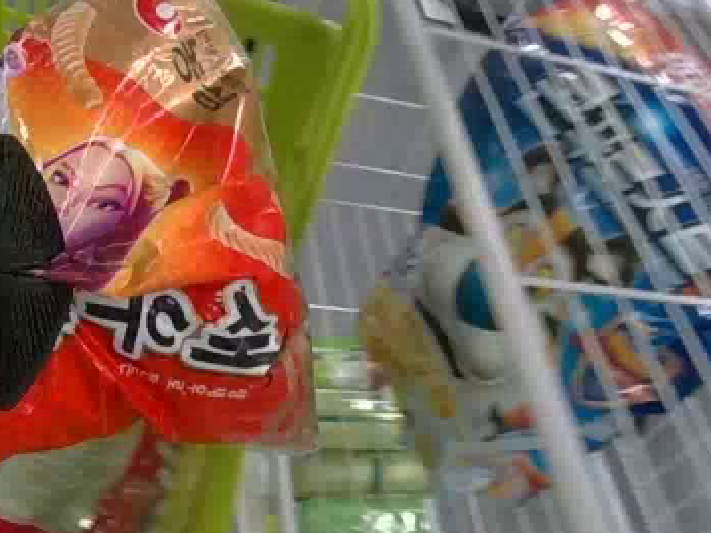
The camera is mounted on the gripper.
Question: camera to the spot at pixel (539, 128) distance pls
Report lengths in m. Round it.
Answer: About 0.50 m

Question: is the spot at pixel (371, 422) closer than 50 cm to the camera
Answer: Nope

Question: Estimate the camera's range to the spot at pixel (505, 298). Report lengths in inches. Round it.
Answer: About 11 in

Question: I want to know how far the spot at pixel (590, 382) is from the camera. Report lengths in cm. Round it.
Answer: About 45 cm

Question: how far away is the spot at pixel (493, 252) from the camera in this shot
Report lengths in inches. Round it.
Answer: About 11 in

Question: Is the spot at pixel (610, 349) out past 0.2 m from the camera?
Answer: Yep

